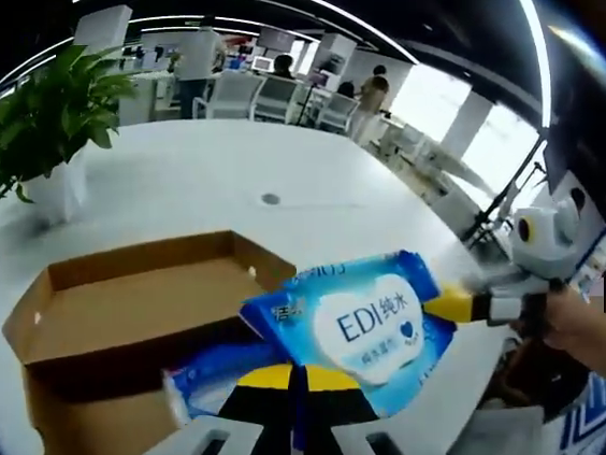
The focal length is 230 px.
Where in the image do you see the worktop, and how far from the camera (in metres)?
[213, 181], 0.480 metres

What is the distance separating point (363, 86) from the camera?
2.837 m

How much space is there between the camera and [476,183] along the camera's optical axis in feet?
11.708

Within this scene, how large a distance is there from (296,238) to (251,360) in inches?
10.37

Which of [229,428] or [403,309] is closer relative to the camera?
[229,428]

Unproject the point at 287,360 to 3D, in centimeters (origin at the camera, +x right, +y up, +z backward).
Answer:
(-0.8, -6.8, -10.2)

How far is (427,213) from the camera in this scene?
2.553 ft

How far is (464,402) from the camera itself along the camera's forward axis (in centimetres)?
24.3

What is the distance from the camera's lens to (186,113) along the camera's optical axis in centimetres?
200.5

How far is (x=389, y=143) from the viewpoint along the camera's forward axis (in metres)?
4.396

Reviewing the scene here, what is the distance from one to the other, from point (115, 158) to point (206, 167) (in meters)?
0.285

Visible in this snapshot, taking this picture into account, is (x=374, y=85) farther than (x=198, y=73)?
Yes

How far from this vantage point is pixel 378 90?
2.755 meters

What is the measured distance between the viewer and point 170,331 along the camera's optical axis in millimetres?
149

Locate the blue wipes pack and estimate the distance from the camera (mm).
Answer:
[358,326], 127 mm

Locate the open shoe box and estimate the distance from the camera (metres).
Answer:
[127,321], 0.150 metres

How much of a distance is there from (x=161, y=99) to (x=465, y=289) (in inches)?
145.01

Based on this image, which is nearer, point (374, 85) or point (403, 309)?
point (403, 309)

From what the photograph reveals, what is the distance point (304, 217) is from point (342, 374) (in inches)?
15.81

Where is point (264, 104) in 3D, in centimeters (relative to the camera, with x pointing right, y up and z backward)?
(-41.1, 137.8, -224.3)
